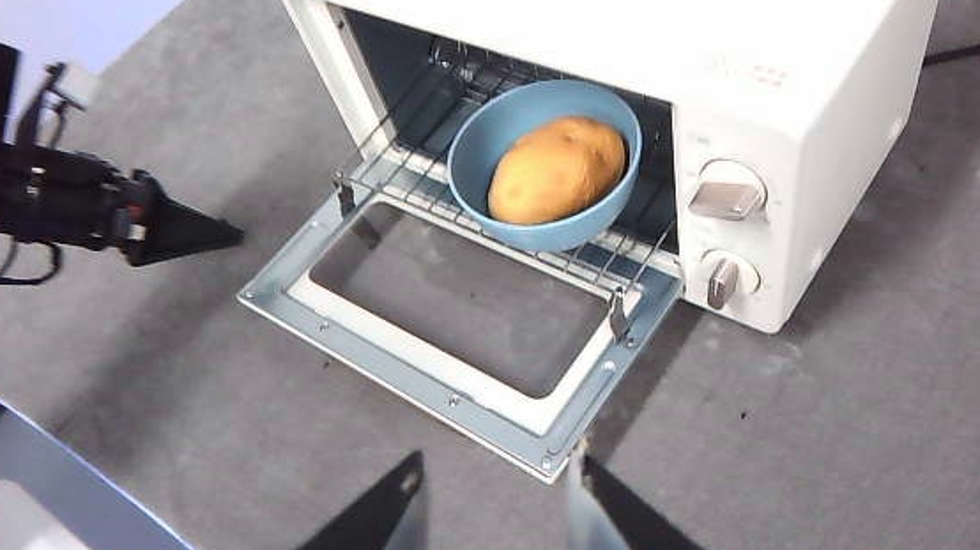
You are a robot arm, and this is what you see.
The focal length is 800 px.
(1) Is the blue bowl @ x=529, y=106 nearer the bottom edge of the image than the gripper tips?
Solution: No.
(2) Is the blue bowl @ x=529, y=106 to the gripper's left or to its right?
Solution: My answer: right.
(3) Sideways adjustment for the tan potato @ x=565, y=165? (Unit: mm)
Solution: Should be 40 mm right.
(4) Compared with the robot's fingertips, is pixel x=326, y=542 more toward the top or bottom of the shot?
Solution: Pixel x=326, y=542 is closer to the bottom edge than the robot's fingertips.
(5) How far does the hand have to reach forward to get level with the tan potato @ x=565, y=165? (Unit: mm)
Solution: The tan potato @ x=565, y=165: 357 mm.
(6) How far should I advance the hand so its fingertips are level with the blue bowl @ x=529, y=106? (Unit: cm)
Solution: I'd say 40.9 cm.
